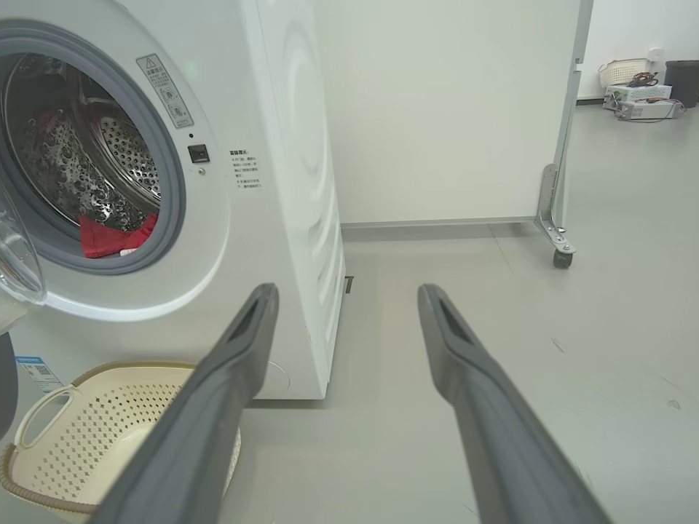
the spot at pixel <305, 455> range from camera: 51.8 cm
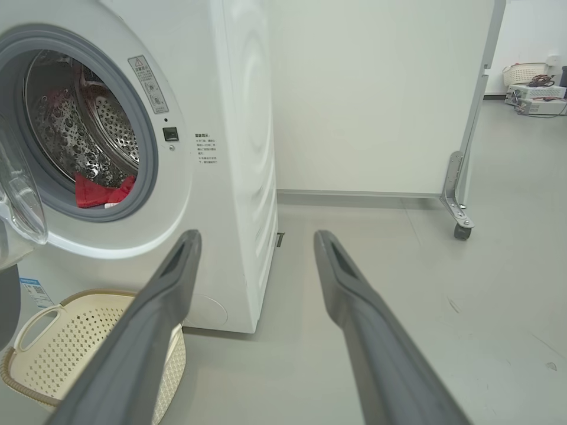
the spot at pixel <442, 355> range from camera: 56.2 cm
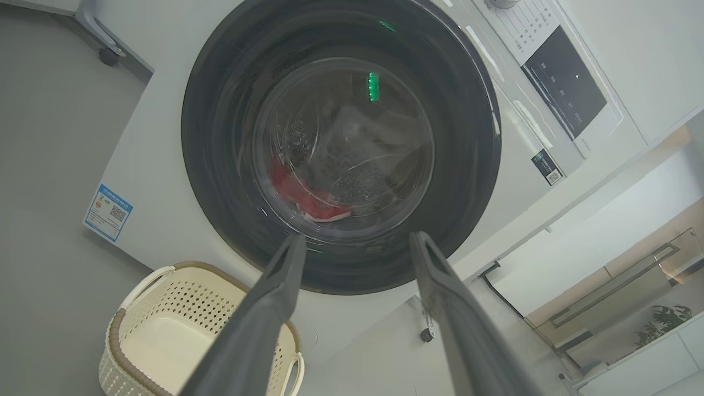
the spot at pixel <418, 19> range from camera: 30.5 cm
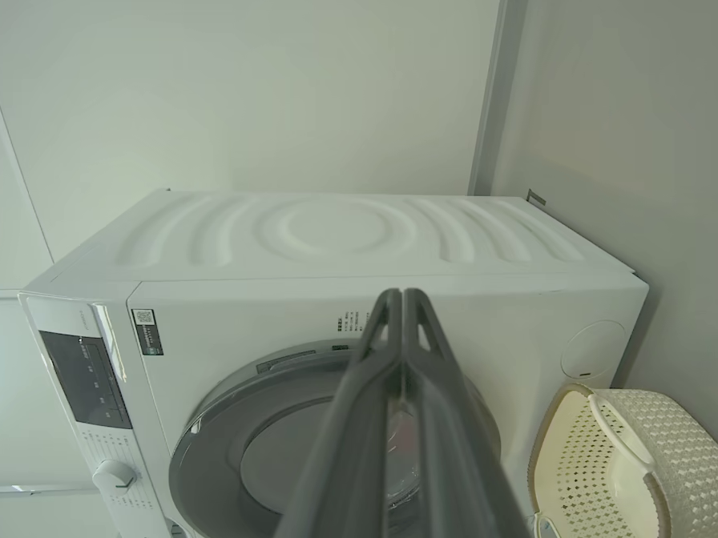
the spot at pixel <632, 206> range from camera: 53.4 cm
